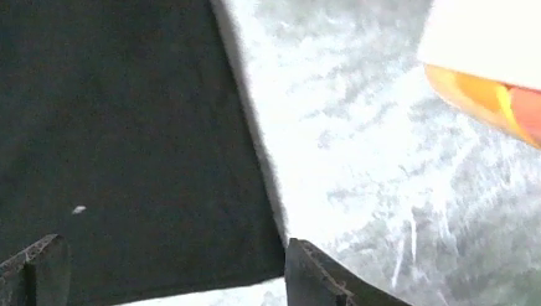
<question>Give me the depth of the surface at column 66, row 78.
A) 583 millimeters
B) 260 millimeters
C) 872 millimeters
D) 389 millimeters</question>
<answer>B</answer>
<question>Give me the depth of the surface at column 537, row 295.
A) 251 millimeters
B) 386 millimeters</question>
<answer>A</answer>
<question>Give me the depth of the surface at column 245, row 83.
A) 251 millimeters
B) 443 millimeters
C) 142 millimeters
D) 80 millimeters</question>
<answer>A</answer>
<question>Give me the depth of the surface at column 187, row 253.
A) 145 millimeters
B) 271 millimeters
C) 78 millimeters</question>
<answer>B</answer>
